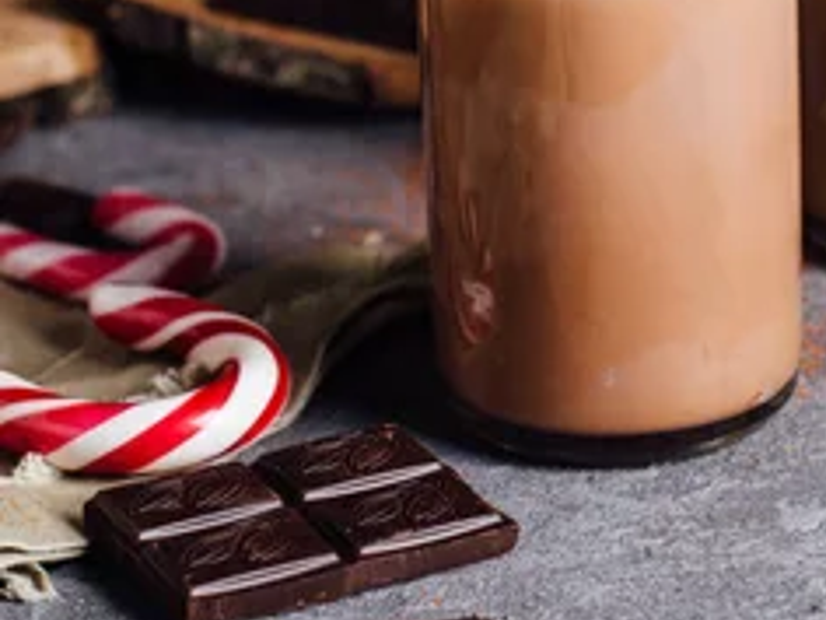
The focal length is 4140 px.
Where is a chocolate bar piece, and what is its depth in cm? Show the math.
Location: (292, 527)
Opposite edges: (99, 551), (505, 516)
Apparent size = √((505 - 99)² + (551 - 516)²) = 408 px
Physical size ≈ 6.8 cm
Depth = focal length · physical size / apparent size = 4140 · 6.8 / 408 = 69.0 cm
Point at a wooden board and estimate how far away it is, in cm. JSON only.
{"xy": [218, 40], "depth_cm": 89.9}
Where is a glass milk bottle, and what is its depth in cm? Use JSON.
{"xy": [582, 19], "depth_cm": 71.4}
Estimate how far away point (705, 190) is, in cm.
72.5
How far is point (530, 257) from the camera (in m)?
0.72
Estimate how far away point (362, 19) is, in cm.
91.9
